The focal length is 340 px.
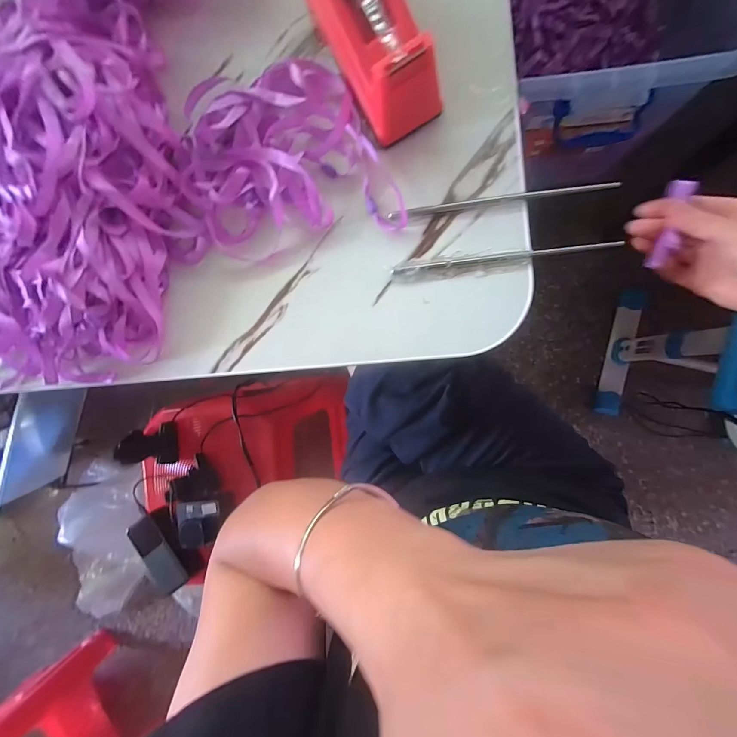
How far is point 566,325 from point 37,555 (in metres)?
1.963

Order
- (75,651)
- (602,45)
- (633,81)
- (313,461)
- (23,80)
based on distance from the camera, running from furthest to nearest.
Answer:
1. (75,651)
2. (313,461)
3. (602,45)
4. (633,81)
5. (23,80)

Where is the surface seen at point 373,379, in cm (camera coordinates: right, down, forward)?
(0.6, 1.2, 40.1)

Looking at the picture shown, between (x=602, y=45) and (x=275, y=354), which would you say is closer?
(x=275, y=354)

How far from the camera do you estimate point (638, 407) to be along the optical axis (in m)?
0.903

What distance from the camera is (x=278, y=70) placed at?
0.997 feet

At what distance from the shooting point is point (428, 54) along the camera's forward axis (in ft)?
0.798

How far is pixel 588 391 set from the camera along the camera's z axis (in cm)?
92.1

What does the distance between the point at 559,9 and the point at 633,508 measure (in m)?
1.086

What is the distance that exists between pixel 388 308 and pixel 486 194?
128 mm

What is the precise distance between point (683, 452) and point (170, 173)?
1.234 metres

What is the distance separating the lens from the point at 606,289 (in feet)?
2.902

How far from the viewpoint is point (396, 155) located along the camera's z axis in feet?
1.011

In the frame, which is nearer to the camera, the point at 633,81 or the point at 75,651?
the point at 633,81

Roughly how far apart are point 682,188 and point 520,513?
0.933ft

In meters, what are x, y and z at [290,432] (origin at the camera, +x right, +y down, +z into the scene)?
(-0.141, 0.115, 0.622)

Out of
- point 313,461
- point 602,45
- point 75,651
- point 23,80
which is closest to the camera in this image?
point 23,80

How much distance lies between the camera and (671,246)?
286 millimetres

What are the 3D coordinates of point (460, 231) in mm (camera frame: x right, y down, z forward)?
(80, -119, 299)

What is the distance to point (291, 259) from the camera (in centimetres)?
32.0

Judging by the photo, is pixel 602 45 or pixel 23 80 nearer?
pixel 23 80

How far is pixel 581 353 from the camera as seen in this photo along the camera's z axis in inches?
36.22

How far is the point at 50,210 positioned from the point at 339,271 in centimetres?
25.2
